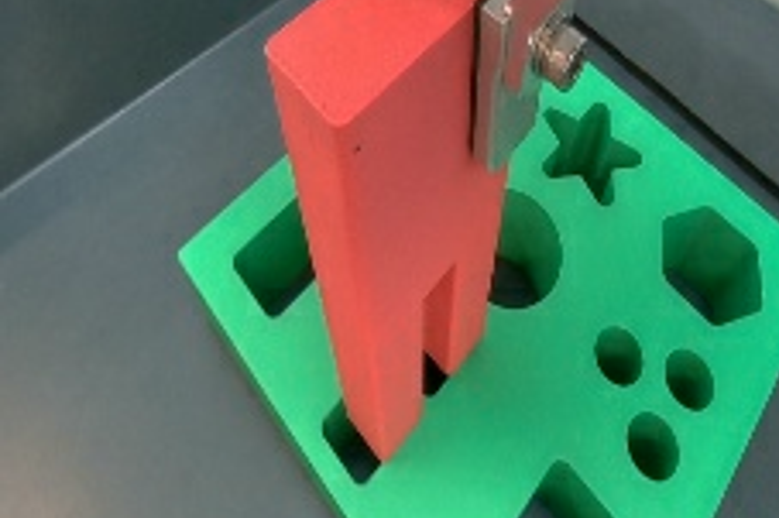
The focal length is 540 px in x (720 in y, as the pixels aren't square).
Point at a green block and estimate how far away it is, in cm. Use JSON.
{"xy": [653, 310], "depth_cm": 25.1}
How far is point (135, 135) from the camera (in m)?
0.347
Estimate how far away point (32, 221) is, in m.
0.315
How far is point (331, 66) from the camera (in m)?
0.106
